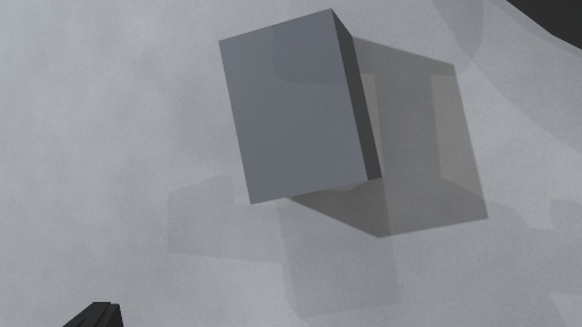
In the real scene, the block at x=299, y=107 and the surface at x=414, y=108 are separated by 4.5 cm, point to point.
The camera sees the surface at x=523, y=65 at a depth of 15.8 cm.
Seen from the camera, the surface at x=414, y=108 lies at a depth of 16.8 cm.
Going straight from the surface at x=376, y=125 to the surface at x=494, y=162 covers 4.0 cm.
